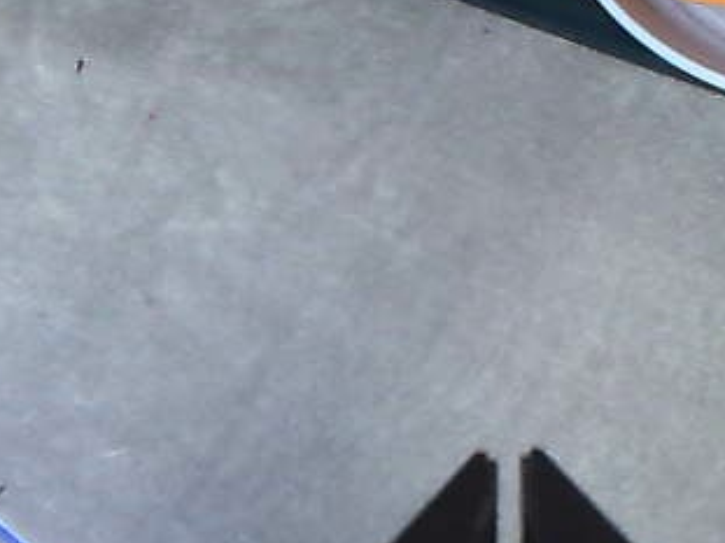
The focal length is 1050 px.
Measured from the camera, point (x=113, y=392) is 37.5 cm away.
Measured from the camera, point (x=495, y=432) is 30.3 cm away.
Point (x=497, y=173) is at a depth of 32.1 cm.
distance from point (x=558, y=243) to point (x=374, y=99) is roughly 8.5 cm
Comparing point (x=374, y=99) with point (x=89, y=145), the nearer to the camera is point (x=374, y=99).
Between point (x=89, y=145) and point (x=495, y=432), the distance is 19.7 cm.
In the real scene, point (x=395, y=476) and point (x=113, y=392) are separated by 11.3 cm, point to point.
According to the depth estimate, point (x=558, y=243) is 30.5 cm from the camera.
